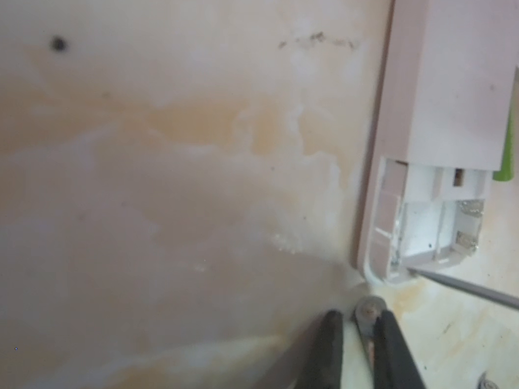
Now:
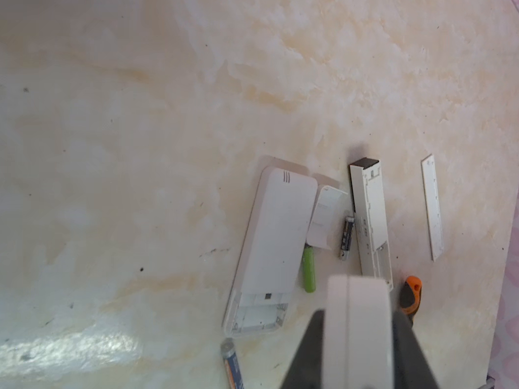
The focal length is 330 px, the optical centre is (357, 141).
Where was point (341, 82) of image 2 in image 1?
out of view
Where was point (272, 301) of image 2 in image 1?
[471, 187]
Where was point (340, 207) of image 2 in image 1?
out of view
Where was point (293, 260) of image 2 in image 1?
[512, 83]
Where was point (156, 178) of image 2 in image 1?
out of view
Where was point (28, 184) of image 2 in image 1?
out of view
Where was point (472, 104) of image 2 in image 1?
out of view
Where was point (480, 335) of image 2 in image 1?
out of view
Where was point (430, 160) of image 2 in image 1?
out of view
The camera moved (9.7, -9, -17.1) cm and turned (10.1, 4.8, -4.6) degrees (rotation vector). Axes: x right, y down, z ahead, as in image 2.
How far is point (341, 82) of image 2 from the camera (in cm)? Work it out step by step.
Match in image 1: out of view, so can't triangulate
Estimated depth ≈ 33.4 cm
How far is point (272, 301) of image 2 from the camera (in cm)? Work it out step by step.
Match in image 1: (471, 187)
Lens distortion: small, but non-square pixels can throw off triangulation
Estimated depth ≈ 27.7 cm
